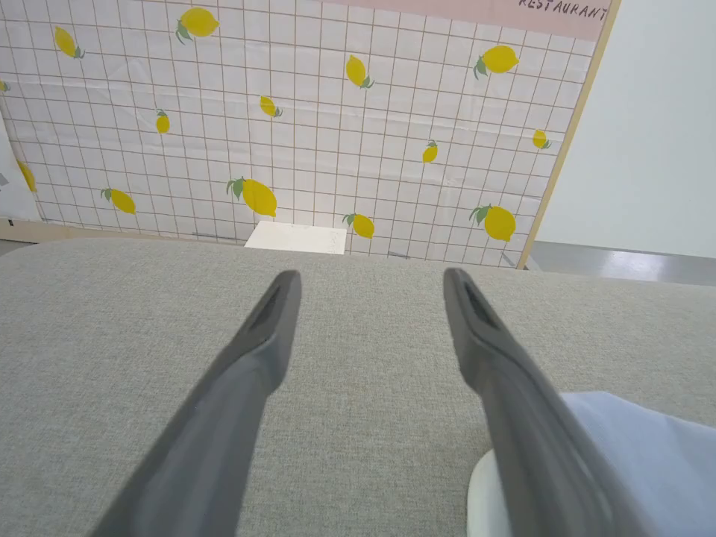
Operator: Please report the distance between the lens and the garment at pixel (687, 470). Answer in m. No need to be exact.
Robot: 0.20 m
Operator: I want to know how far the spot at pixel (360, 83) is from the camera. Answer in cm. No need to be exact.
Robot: 74 cm
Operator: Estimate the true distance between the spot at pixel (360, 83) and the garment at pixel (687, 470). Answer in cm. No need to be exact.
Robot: 76 cm
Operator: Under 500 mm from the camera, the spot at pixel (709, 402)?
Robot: yes
